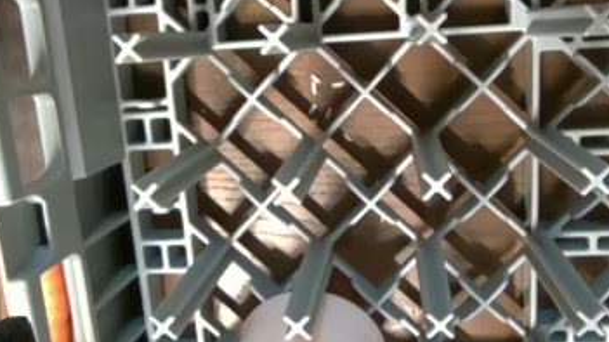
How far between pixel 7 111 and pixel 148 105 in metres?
0.079

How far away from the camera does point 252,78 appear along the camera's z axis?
28.0 cm

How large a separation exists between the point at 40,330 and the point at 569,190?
0.240 metres

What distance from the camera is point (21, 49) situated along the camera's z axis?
0.234m

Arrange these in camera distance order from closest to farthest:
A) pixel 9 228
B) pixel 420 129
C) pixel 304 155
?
1. pixel 9 228
2. pixel 304 155
3. pixel 420 129

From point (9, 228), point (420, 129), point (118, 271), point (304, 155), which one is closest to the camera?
point (9, 228)

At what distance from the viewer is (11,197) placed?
213mm

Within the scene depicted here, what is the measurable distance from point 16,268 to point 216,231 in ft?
0.341

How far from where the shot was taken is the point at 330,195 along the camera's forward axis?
0.293 metres

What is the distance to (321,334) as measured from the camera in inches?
10.00

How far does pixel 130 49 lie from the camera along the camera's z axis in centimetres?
19.7

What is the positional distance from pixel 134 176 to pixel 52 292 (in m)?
0.068

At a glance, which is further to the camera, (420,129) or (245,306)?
(245,306)

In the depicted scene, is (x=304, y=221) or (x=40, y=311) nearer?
(x=40, y=311)

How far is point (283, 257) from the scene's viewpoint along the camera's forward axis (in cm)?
30.6

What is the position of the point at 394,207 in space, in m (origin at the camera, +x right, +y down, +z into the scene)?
(0.046, 0.018, 0.286)

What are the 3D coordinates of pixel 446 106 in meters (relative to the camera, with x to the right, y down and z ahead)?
(0.070, -0.031, 0.272)

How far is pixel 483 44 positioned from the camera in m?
0.258

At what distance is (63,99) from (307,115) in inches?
4.43

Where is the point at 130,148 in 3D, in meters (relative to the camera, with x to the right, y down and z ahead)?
(-0.087, -0.011, 0.288)

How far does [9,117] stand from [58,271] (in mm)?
86

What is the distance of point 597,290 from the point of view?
0.268 metres

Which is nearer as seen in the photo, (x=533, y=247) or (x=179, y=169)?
(x=179, y=169)
